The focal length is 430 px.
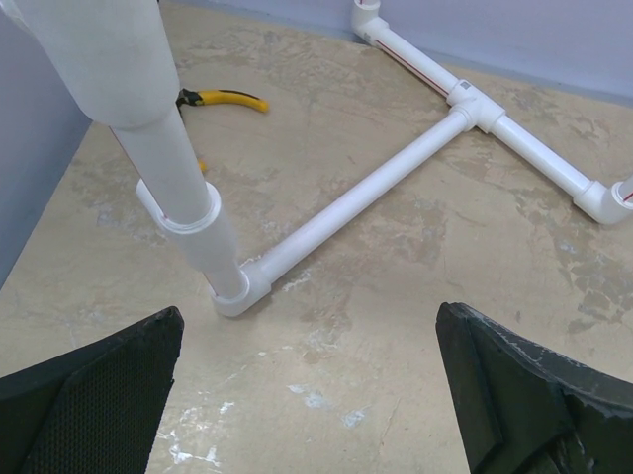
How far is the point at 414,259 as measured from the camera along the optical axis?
0.43m

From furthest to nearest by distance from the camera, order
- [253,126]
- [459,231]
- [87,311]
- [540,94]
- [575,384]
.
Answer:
1. [540,94]
2. [253,126]
3. [459,231]
4. [87,311]
5. [575,384]

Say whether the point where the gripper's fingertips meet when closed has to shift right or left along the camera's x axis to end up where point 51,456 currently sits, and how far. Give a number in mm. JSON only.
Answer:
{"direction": "left", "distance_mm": 50}

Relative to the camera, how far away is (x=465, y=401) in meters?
0.13

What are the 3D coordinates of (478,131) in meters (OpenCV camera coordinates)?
(0.199, -0.129, 0.511)

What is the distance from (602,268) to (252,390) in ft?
1.27

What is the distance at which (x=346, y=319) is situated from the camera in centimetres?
39.7

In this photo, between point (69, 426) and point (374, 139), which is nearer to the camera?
point (69, 426)

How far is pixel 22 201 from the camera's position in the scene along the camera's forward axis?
1.355 feet

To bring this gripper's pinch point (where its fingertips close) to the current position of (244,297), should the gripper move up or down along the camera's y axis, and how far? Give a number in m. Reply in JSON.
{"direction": "down", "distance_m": 0.026}

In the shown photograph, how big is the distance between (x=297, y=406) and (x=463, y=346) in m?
0.26

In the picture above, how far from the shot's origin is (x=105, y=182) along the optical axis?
441 millimetres

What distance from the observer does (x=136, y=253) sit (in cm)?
41.0

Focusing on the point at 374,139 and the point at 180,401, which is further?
the point at 374,139

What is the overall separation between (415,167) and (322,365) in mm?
235

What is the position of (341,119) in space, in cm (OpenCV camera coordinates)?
(3.0, -13.8, 50.1)

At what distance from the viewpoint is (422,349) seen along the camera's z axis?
0.39 metres

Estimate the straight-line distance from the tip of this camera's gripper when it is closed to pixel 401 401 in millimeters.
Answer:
261

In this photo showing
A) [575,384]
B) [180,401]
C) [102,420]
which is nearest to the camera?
[575,384]

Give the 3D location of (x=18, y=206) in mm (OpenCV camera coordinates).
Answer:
(-279, -28, 410)

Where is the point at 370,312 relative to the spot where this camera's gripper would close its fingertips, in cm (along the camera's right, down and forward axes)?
(5.1, 4.6, 25.4)

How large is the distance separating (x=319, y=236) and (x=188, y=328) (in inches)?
5.71

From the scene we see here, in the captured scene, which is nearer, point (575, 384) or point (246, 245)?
point (575, 384)

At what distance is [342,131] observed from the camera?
0.49 metres

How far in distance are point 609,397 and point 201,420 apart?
0.34 m

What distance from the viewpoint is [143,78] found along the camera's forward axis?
0.14 meters

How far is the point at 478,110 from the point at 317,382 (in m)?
0.35
